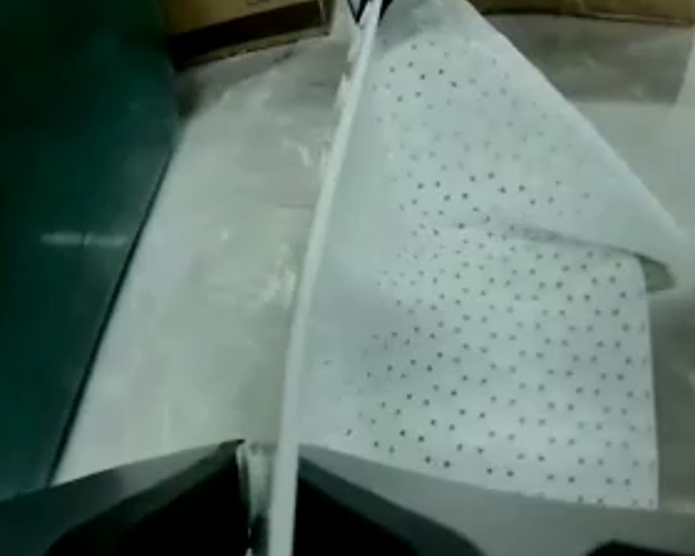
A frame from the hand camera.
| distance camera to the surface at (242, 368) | 31.3 cm |
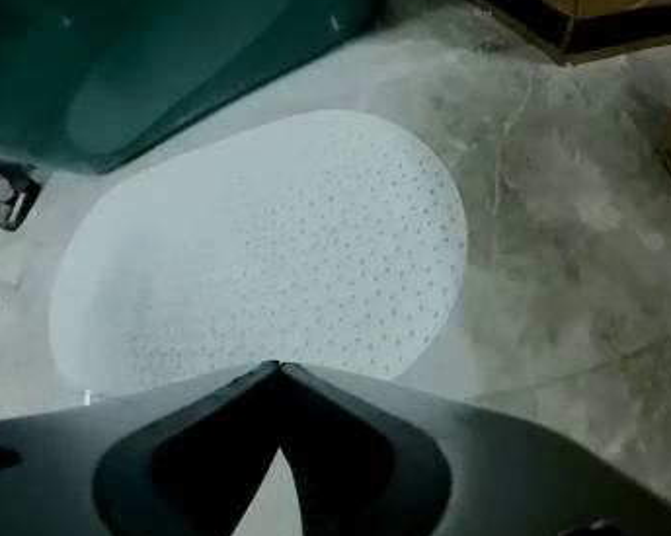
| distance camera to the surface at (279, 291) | 35.2 cm |
